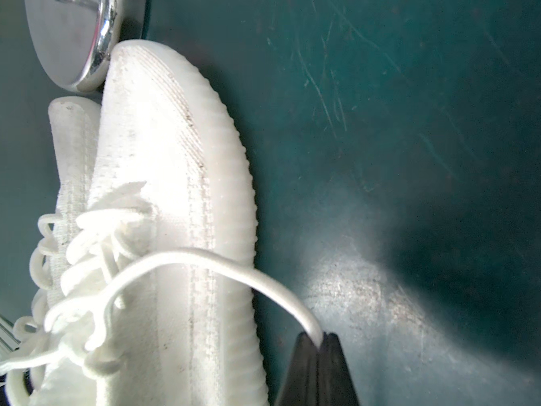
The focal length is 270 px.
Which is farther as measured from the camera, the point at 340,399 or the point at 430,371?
the point at 430,371

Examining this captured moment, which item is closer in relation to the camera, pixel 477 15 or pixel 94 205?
pixel 477 15

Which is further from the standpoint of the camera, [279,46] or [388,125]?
[279,46]

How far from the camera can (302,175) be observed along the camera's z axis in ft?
0.47

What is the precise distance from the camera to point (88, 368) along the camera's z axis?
11.8cm

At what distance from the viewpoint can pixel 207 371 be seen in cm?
14.6

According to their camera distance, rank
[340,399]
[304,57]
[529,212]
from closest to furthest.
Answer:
1. [340,399]
2. [529,212]
3. [304,57]

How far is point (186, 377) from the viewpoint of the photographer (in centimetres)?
14.3

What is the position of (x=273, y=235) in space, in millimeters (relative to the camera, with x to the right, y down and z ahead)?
(3, 17, 158)

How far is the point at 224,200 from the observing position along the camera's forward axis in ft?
0.48

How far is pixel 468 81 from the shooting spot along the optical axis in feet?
0.31

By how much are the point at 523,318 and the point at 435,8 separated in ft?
0.39

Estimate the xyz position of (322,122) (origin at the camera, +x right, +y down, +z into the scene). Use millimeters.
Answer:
(27, -38, 132)

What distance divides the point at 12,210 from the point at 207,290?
44.3cm

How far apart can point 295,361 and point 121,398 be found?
0.291 feet

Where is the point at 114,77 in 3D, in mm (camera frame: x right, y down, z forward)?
(-90, -69, 173)

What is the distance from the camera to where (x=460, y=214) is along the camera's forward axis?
0.326 ft

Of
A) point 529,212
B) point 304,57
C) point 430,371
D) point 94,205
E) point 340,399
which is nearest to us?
point 340,399

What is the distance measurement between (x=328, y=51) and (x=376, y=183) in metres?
0.06

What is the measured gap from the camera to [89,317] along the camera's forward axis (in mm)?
136

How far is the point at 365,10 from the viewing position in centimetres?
11.4

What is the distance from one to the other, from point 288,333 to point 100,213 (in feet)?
0.38

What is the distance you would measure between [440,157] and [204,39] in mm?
154
